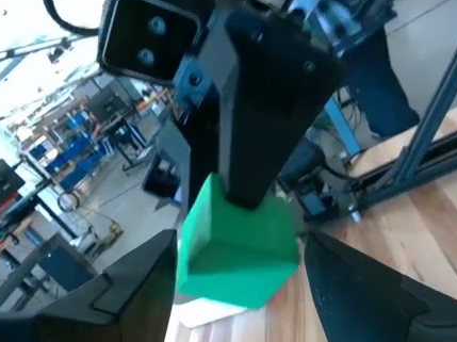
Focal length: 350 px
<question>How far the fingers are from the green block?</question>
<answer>~1.2 centimetres</answer>
